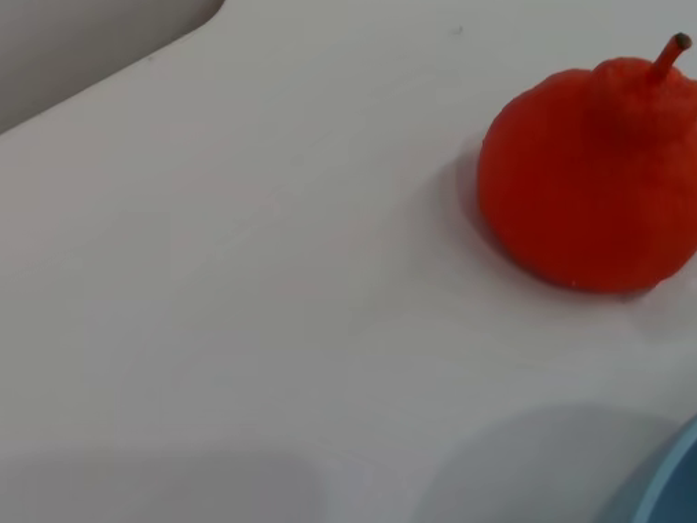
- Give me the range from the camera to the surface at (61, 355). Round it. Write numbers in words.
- twenty-seven centimetres
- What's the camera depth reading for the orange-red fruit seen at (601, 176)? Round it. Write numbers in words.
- twenty-seven centimetres
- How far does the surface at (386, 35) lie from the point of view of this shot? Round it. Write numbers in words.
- thirty-eight centimetres
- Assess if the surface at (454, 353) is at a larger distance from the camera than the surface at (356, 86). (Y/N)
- N
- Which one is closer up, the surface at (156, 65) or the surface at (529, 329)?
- the surface at (529, 329)
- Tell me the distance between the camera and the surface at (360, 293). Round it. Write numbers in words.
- twenty-nine centimetres
